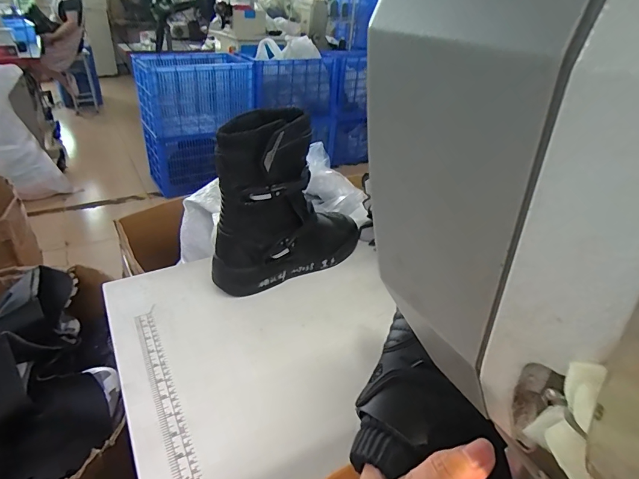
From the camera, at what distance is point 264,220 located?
0.606 metres

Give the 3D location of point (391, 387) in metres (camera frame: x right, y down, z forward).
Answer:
(0.044, 0.091, 0.244)

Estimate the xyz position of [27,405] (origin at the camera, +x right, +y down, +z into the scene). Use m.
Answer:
(-0.524, 0.298, 0.673)

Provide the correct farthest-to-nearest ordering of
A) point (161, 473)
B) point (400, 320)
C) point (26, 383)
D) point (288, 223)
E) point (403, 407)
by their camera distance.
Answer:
point (26, 383), point (288, 223), point (161, 473), point (400, 320), point (403, 407)

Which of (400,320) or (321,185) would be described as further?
(321,185)

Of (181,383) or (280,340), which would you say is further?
(280,340)

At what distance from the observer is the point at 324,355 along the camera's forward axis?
55.0 cm

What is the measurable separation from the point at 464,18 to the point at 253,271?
1.775ft

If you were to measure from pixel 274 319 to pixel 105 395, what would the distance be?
1.297 ft

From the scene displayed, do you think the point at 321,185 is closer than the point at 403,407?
No

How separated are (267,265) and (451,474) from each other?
0.454m

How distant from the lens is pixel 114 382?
71.7 centimetres

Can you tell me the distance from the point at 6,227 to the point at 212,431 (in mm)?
1011

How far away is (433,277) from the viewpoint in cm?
13.8

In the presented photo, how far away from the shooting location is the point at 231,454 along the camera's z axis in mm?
414

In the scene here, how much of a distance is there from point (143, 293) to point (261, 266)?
20.0 cm

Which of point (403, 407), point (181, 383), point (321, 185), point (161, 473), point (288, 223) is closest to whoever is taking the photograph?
point (403, 407)

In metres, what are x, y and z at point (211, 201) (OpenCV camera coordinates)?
(-0.287, -0.099, 1.018)

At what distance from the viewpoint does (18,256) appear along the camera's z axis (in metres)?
1.087

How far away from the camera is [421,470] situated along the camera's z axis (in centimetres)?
20.5

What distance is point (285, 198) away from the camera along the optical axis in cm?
60.0

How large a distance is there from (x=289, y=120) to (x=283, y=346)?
31.7 centimetres

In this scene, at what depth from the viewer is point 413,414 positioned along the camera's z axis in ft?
0.757
